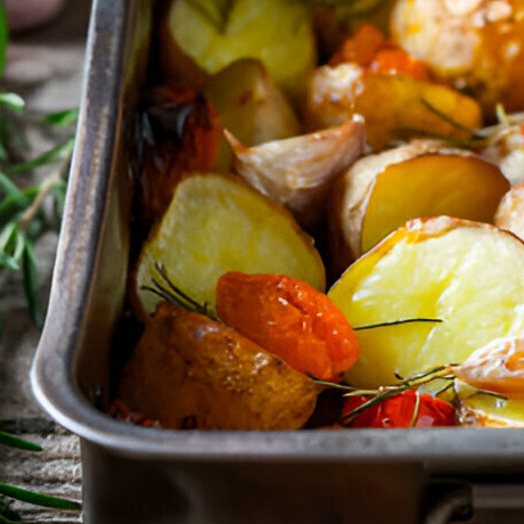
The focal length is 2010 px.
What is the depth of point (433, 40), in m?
0.478
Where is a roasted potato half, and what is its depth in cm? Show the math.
Location: (212, 378)
Edge pixels: (131, 355), (313, 406)
Span in pixels = √((313 - 131)² + (406 - 355)²) = 189 px
Real span ≈ 3.7 cm
Depth = focal length × real span / span in pixels = 2010 × 3.7 / 189 = 39.3 cm
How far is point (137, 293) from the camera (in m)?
0.411
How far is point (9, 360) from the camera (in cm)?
47.0
